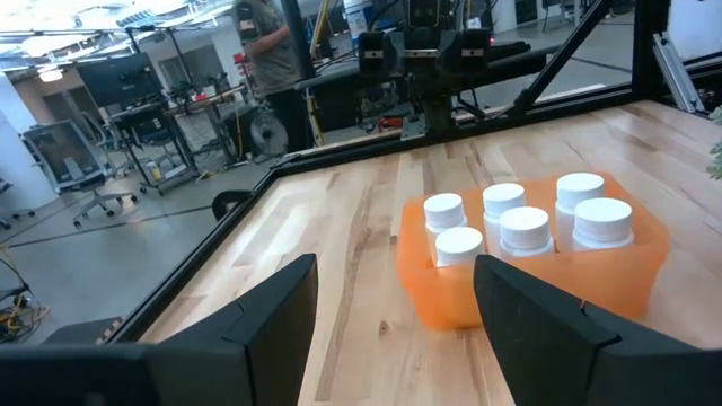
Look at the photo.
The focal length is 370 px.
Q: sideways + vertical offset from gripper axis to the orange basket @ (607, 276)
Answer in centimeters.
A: 15.1 cm right, 7.0 cm down
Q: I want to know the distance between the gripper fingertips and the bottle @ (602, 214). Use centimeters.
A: 20.1 cm
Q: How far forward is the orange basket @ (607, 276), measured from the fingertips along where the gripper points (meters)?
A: 0.114 m
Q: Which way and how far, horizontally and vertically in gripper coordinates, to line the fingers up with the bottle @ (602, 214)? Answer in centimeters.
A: 14.9 cm right, 3.2 cm down
